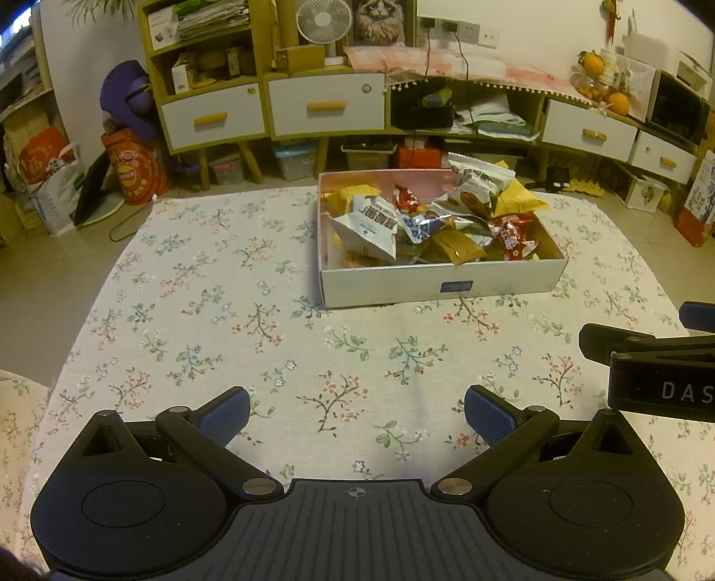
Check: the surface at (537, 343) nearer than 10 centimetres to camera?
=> nope
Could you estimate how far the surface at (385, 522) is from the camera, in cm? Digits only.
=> 5.1
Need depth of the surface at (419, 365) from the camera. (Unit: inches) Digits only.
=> 10.6
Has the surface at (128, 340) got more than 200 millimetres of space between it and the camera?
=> yep
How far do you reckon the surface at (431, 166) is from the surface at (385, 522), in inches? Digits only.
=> 46.6
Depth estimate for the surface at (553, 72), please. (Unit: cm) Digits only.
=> 95.2
